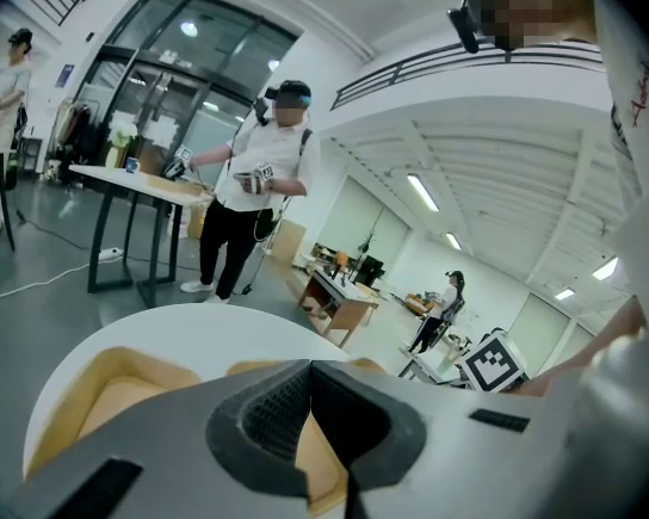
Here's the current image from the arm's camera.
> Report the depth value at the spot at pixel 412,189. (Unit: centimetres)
Around 379.1 cm.
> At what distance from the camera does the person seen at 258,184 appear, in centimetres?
That's 84.4 cm.
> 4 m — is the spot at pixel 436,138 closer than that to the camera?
Yes.
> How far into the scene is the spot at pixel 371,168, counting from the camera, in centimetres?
393.4 cm from the camera.
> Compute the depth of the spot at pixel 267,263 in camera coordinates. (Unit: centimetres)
I'd say 281.2 cm.
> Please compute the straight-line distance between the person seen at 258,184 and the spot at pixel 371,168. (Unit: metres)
Around 3.810 m, point to point.
